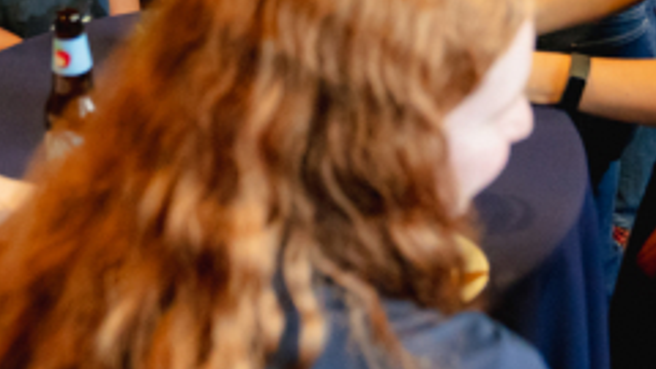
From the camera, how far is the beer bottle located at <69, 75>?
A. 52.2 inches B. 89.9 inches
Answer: B.
